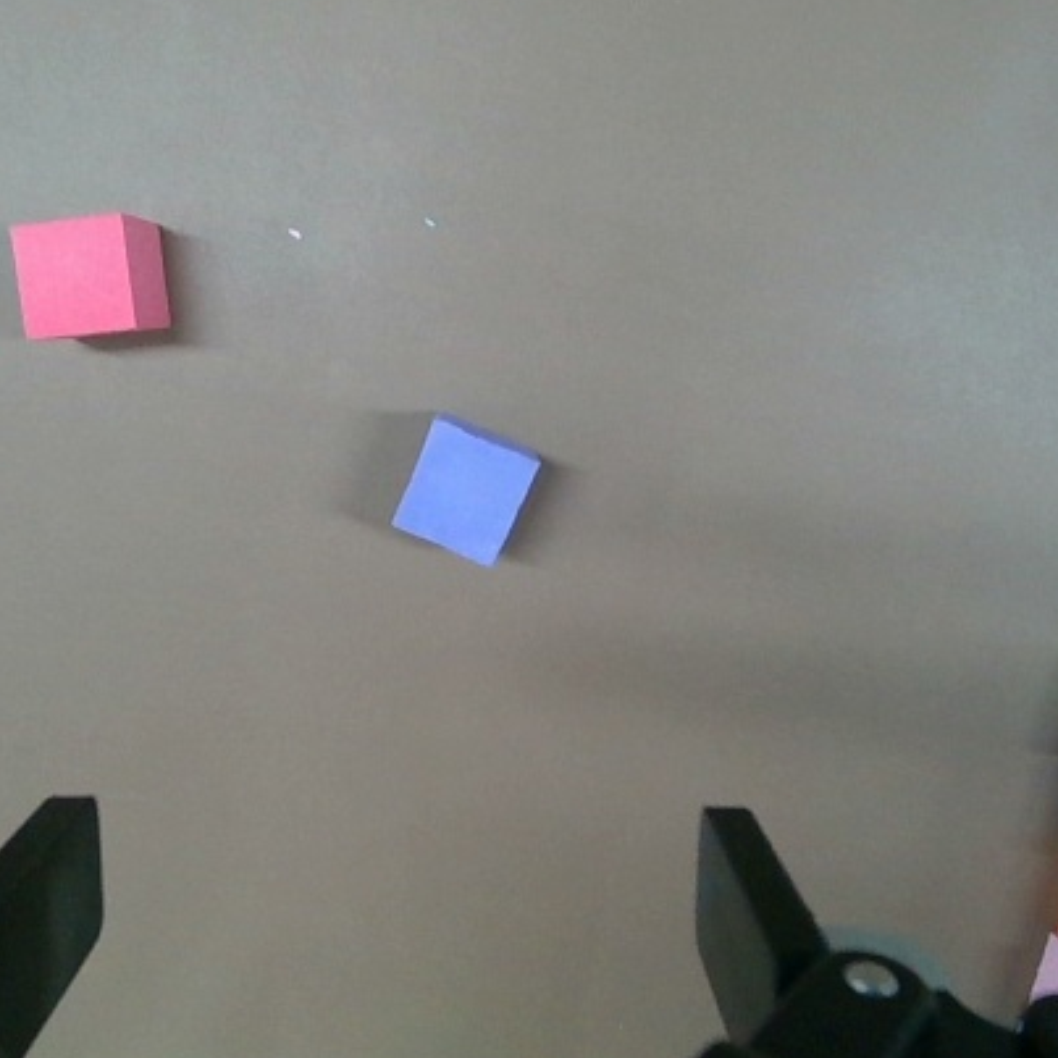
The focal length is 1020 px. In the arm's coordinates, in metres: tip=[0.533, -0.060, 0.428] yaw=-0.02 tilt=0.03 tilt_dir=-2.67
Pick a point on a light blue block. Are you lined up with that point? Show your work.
Light blue block: at (471, 476)
Going straight down, the gripper lands at: (464, 519)
Error right in the image ≈ 0.004 m
Error up in the image ≈ 0.023 m
Image right, in the arm's axes = (cos(yaw), sin(yaw)) = (cos(-0.02), sin(-0.02)) = (1.000, -0.020)
Image up, in the arm's axes = (-sin(yaw), cos(yaw)) = (0.020, 1.000)
Move = error right · image right + error up · image up = 0.004 · (1.000, -0.020) + 0.023 · (0.020, 1.000) = (0.004, 0.023) m
Target = tip + move = (0.533, -0.060) + (0.004, 0.023) = (0.537, -0.037) m
Length of the move = √(0.004² + 0.023²) = 0.023 m
Lined up (within 0.02 m)? 0.023 ≥ 0.02, so no
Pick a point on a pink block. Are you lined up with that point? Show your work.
Pink block: at (93, 271)
Going straight down, the gripper lands at: (464, 519)
Error right in the image ≈ -0.188 m
Error up in the image ≈ 0.133 m
Image right, in the arm's axes = (cos(yaw), sin(yaw)) = (cos(-0.02), sin(-0.02)) = (1.000, -0.020)
Image up, in the arm's axes = (-sin(yaw), cos(yaw)) = (0.020, 1.000)
Move = error right · image right + error up · image up = -0.188 · (1.000, -0.020) + 0.133 · (0.020, 1.000) = (-0.185, 0.137) m
Target = tip + move = (0.533, -0.060) + (-0.185, 0.137) = (0.348, 0.077) m
Length of the move = √((-0.185)² + 0.137²) = 0.230 m
Lined up (within 0.02 m)? 0.230 ≥ 0.02, so no
